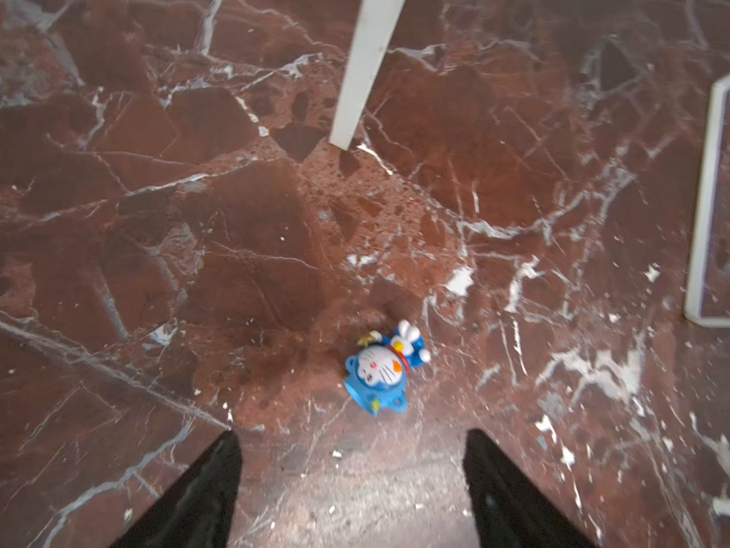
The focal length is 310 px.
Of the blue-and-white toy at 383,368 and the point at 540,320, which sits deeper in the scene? the point at 540,320
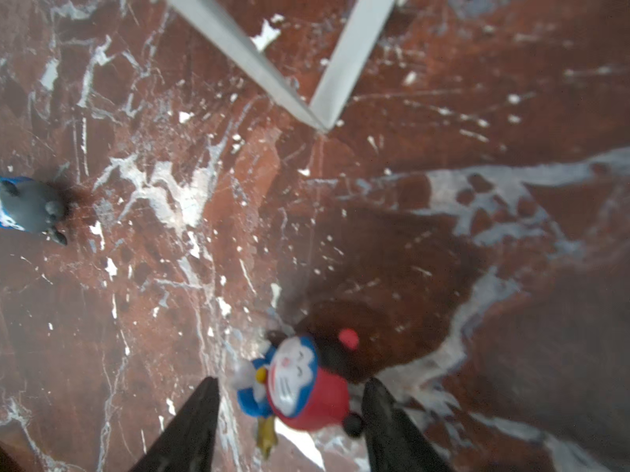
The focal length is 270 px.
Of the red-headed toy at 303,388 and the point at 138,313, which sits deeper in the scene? the point at 138,313
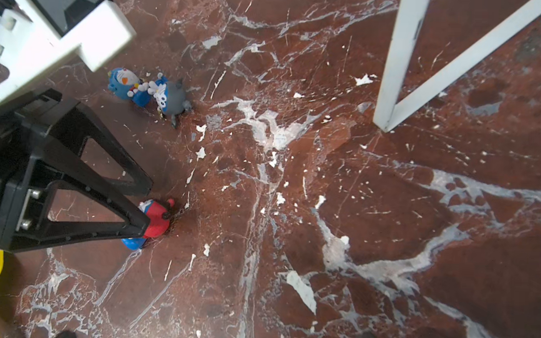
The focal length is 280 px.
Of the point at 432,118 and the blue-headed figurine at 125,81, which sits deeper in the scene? the blue-headed figurine at 125,81
